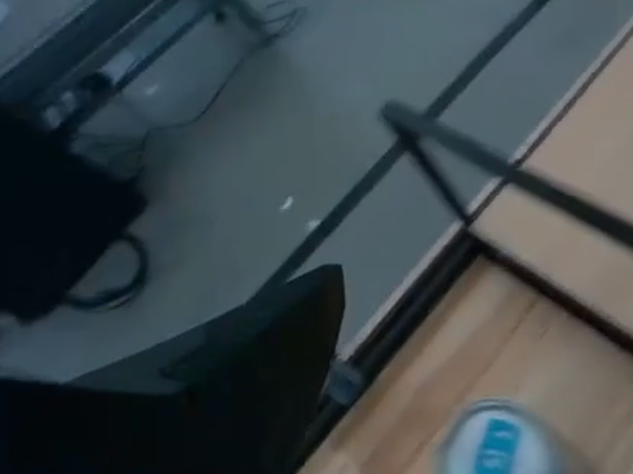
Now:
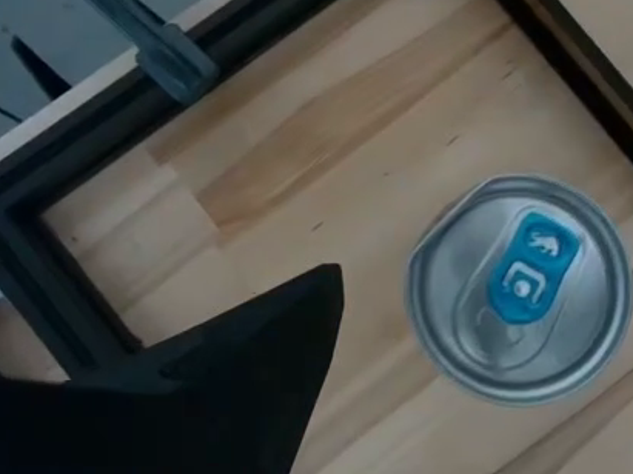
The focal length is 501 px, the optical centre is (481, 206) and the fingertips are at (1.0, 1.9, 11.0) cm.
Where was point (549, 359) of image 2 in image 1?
out of view
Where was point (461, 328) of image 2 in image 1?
out of view
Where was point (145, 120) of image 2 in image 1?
[327, 422]
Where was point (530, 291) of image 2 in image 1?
[499, 463]
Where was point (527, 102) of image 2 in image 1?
[562, 347]
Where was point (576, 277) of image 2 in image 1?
[523, 451]
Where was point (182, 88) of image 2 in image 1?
[345, 396]
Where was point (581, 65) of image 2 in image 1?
[593, 312]
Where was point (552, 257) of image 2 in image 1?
[507, 441]
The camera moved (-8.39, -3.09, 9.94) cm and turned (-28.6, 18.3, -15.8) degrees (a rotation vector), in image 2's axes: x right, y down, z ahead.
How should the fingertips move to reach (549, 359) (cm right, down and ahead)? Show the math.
Same point in image 1: out of view, so can't triangulate
Depth by eye ≈ 11.3 cm
Right of the camera = (x − centre x) × depth ÷ focal length = (549 − 481) × 11.3 ÷ 501 = 1.5 cm
Down from the camera = (y − centre y) × depth ÷ focal length = (359 − 206) × 11.3 ÷ 501 = 3.5 cm
Offset = (right, down, depth) − fingertips = (1.5, 3.5, 11.3) − (1.0, 1.9, 11.0) = (0.5, 1.6, 0.3) cm
If I closed now, would that point be between the fingertips? maybe
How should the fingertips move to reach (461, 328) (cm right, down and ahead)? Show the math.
Same point in image 1: out of view, so can't triangulate
Depth by eye ≈ 11.2 cm
Right of the camera = (x − centre x) × depth ÷ focal length = (461 − 481) × 11.2 ÷ 501 = -0.4 cm
Down from the camera = (y − centre y) × depth ÷ focal length = (328 − 206) × 11.2 ÷ 501 = 2.7 cm
Offset = (right, down, depth) − fingertips = (-0.4, 2.7, 11.2) − (1.0, 1.9, 11.0) = (-1.4, 0.8, 0.2) cm
If I closed now, would that point be between the fingertips? yes
